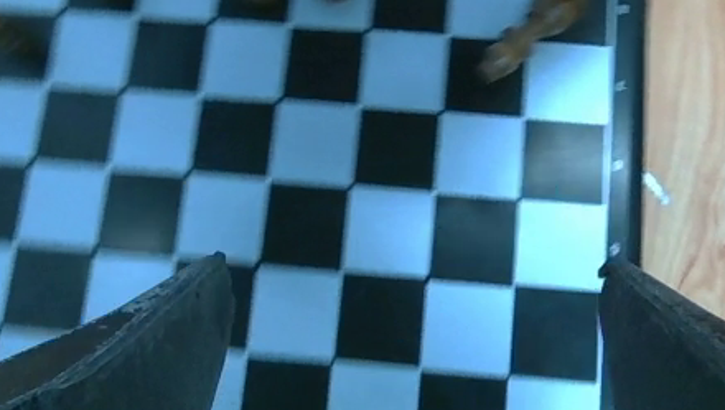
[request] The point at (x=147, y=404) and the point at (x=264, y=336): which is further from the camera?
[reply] The point at (x=264, y=336)
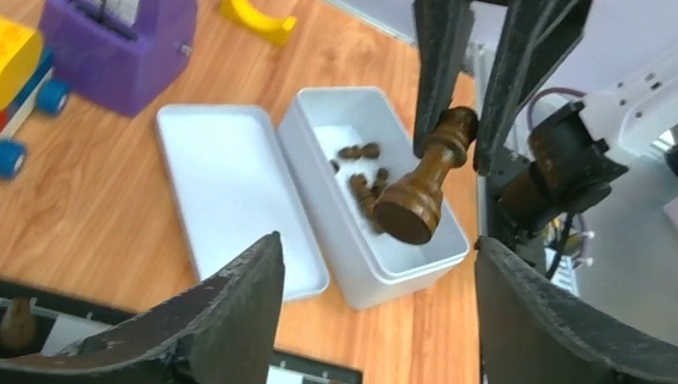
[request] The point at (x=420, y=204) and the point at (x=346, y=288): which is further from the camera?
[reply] The point at (x=346, y=288)
